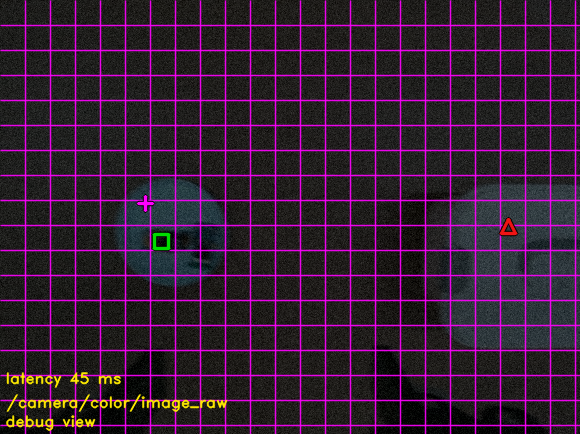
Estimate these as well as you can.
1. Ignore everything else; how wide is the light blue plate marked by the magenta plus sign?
About 185 mm
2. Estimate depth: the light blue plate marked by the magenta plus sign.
About 597 mm
